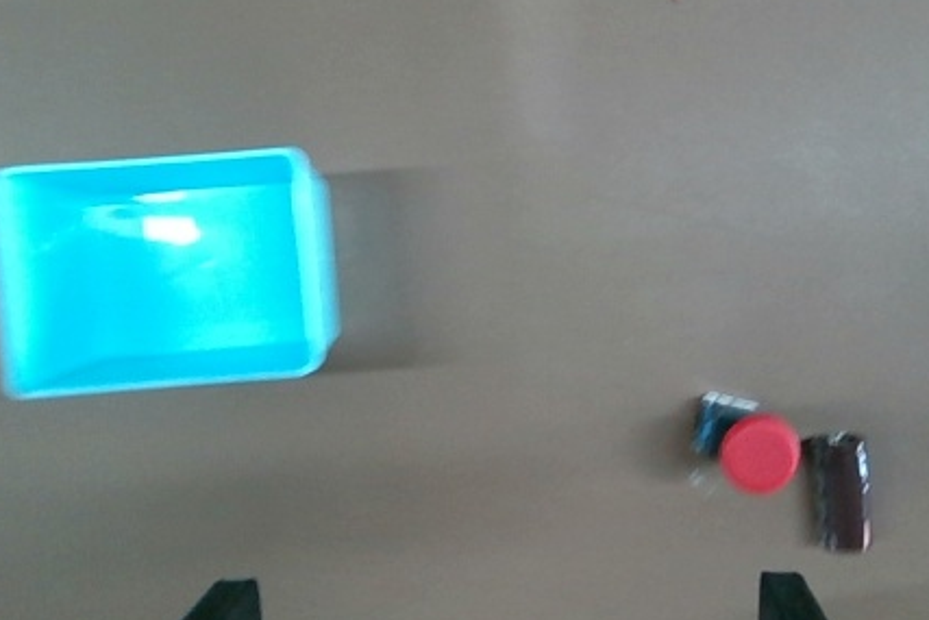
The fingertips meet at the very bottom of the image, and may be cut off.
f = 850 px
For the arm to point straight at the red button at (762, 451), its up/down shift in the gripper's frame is 4.3 cm down.
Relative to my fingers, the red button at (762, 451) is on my right.
